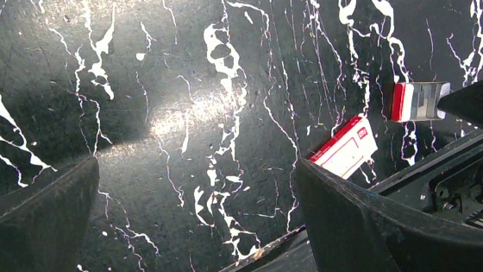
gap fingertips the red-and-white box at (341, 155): 0.209 m
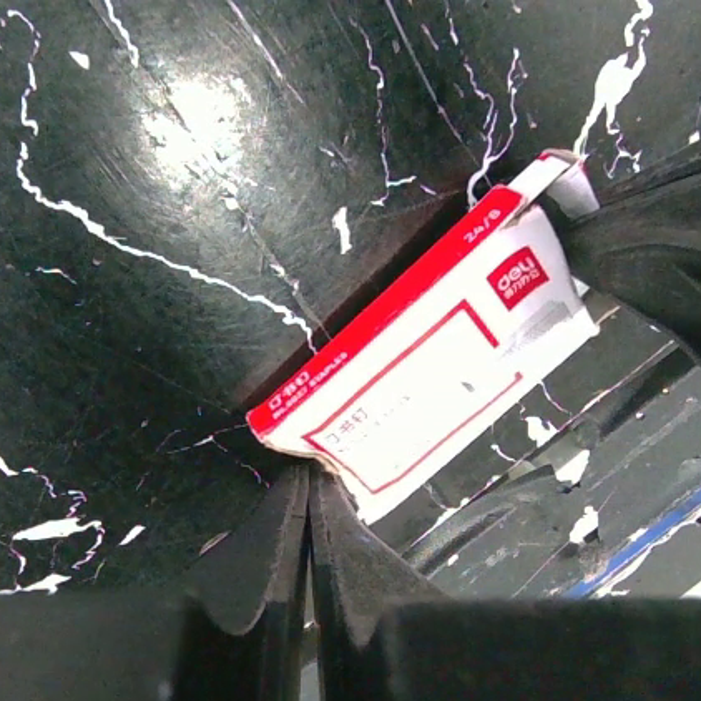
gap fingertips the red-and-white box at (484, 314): 0.054 m
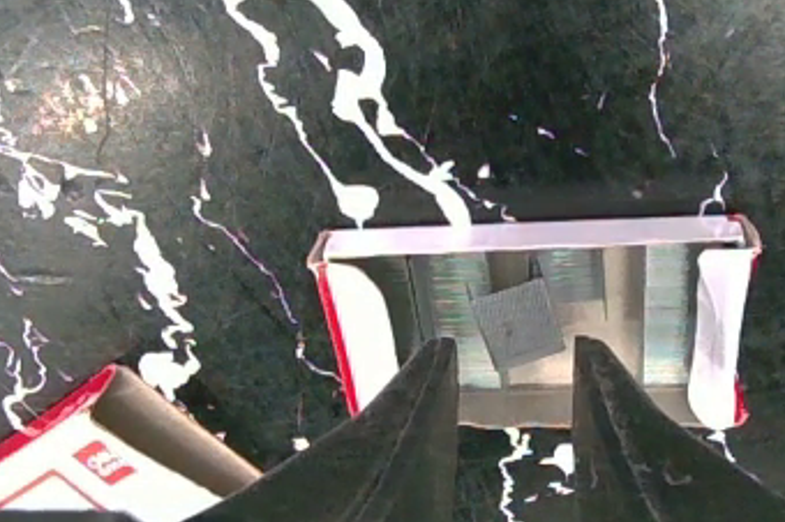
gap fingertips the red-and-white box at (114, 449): 0.078 m
